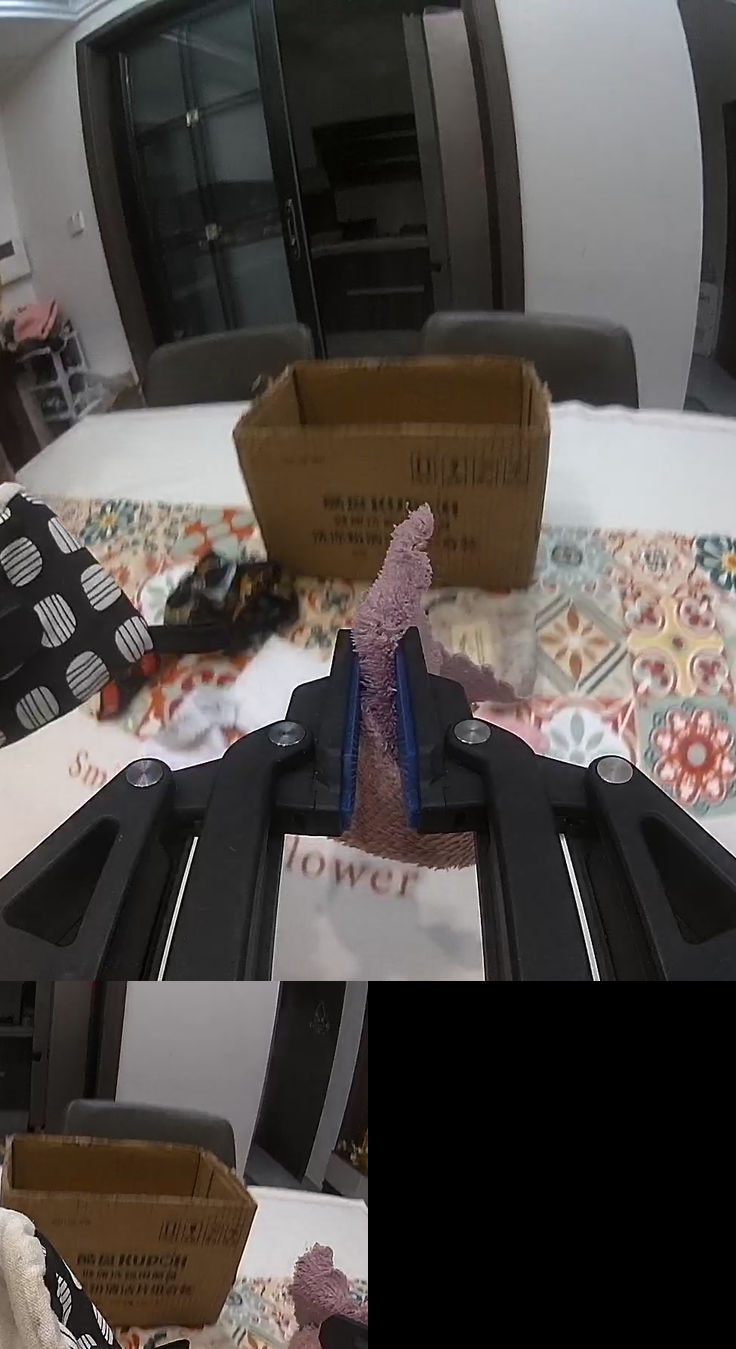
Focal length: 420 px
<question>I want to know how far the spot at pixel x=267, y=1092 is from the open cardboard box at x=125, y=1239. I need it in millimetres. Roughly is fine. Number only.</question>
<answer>3706</answer>
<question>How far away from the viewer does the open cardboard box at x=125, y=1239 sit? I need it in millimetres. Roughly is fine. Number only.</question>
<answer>354</answer>
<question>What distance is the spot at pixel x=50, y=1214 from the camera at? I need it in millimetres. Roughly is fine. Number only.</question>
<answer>324</answer>
